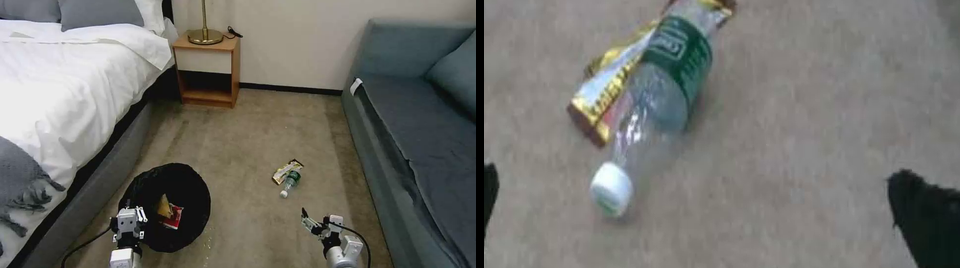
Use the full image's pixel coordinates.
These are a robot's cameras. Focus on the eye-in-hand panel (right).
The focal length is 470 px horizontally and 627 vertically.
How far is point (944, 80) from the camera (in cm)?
41.7
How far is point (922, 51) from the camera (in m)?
0.442
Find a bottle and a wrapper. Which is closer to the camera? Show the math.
Bottle: pixel (656, 104), depth ≈ 39.9 cm
Wrapper: pixel (605, 93), depth ≈ 46.1 cm
Comparison: 39.9 < 46.1
Closer: bottle
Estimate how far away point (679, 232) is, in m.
0.379
